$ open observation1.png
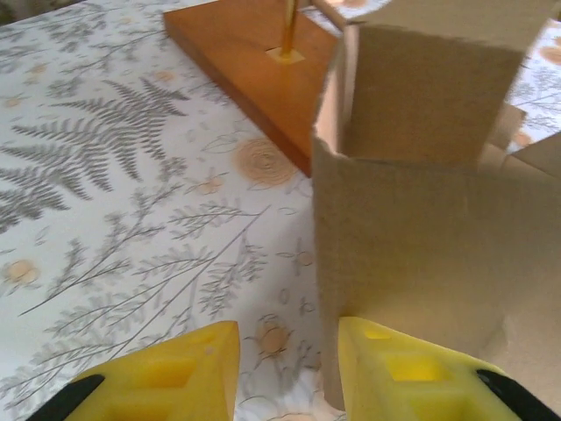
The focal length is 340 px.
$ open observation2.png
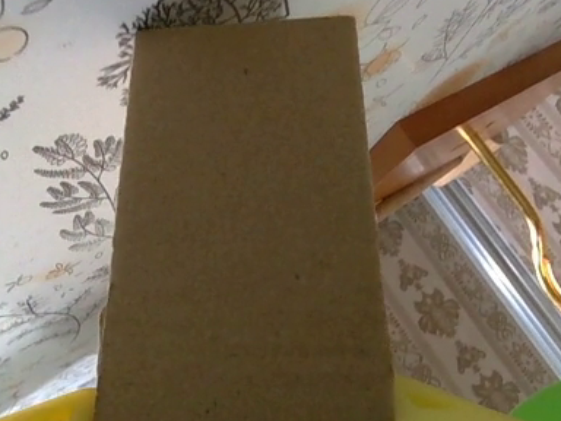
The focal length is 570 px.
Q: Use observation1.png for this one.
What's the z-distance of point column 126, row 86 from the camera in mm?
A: It's roughly 266 mm from the lens.
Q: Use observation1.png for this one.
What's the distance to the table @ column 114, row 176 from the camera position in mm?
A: It's roughly 215 mm from the lens.
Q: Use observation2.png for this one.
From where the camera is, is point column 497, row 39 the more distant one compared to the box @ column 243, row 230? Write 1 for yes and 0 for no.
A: 1
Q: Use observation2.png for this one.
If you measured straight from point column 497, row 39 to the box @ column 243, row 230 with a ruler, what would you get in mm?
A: Close to 238 mm.
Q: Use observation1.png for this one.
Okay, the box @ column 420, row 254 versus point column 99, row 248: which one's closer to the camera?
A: The box @ column 420, row 254.
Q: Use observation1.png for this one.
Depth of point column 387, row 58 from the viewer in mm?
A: I'd estimate 77 mm.
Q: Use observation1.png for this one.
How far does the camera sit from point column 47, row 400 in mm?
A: About 144 mm.
